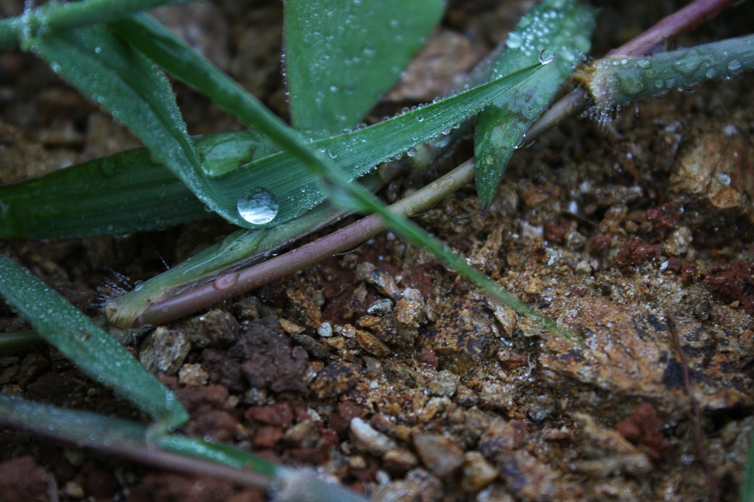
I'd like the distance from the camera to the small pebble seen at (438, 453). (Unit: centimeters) 9.5 cm
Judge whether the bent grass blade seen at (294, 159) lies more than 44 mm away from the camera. yes
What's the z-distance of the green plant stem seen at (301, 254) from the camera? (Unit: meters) 0.109 m
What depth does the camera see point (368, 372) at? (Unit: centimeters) 10.7 cm
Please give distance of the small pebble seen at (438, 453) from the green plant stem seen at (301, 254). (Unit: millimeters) 31 mm
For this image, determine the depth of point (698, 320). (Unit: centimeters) 10.8 cm
